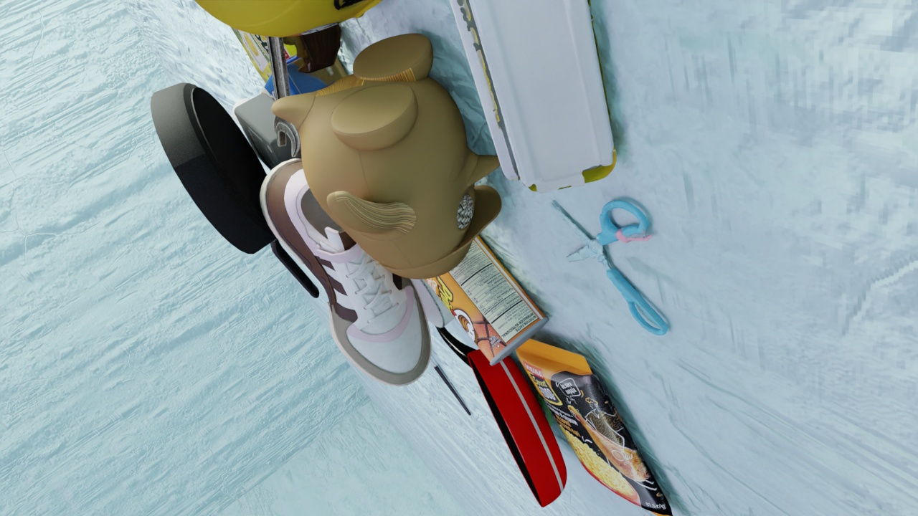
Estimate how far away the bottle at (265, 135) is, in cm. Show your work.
Edge pixels: (247, 99), (279, 164)
Actual size across the view ~ 8.9 cm
Size in the image = sqrt((279 - 247)**2 + (164 - 99)**2) = 72 px
Focal length ~ 660 px
Depth = focal length * actual size / size in the image = 660 * 8.9 / 72 = 81.6 cm
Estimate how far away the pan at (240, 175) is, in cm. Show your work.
Edge pixels: (181, 82), (315, 297)
Actual size across the view ~ 30.9 cm
Size in the image = sqrt((315 - 181)**2 + (297 - 82)**2) = 253 px
Depth = focal length * actual size / size in the image = 660 * 30.9 / 253 = 80.6 cm
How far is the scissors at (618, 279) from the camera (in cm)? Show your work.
Edge pixels: (625, 199), (648, 331)
Actual size across the view ~ 9.9 cm
Size in the image = sqrt((648 - 625)**2 + (331 - 199)**2) = 134 px
Depth = focal length * actual size / size in the image = 660 * 9.9 / 134 = 48.8 cm
